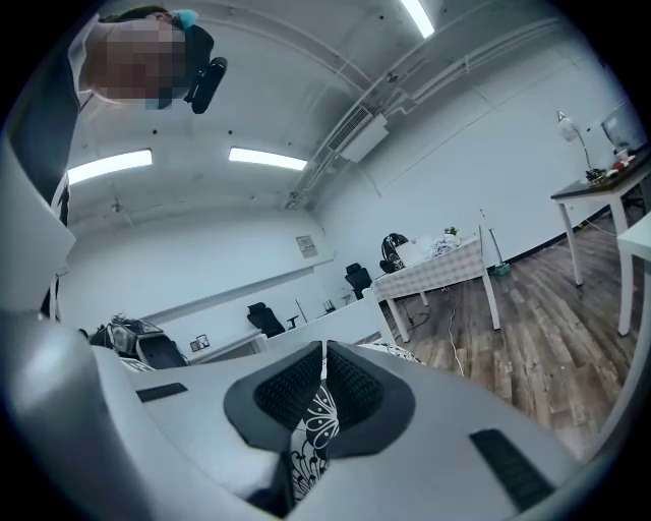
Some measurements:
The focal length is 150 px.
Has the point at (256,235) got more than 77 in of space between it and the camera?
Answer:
Yes.
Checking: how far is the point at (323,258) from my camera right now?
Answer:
3.753 m, roughly.
